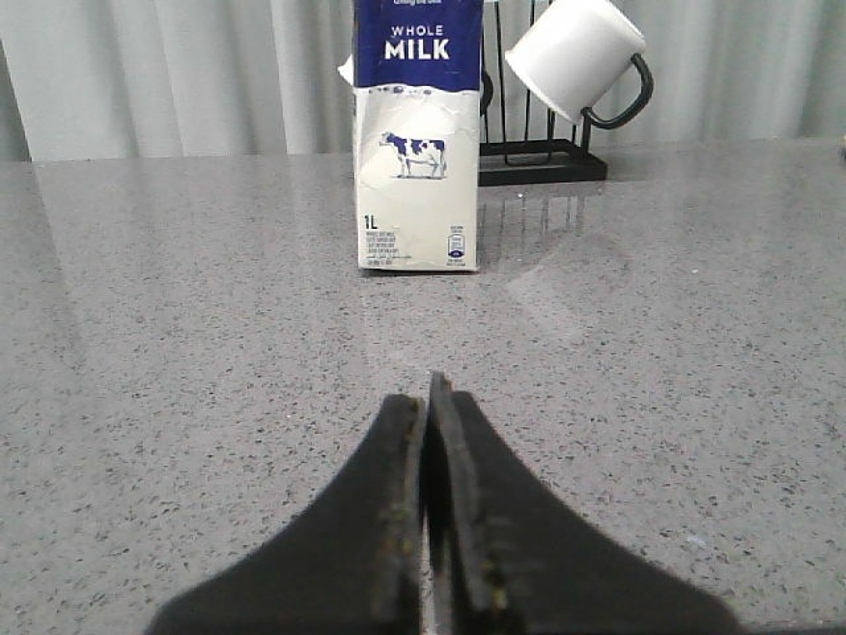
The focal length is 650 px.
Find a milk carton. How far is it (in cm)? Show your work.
Pixel: (415, 46)
Endpoints: (354, 133), (477, 136)
Apparent size = sqrt((477 - 354)^2 + (136 - 133)^2) = 123 px
Physical size: about 7.1 cm
Depth = focal length * physical size / apparent size = 650 * 7.1 / 123 = 37.5 cm
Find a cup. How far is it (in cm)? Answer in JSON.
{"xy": [583, 42], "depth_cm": 53.1}
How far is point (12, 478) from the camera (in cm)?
24.2
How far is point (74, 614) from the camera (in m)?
0.186
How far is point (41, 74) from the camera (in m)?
0.725
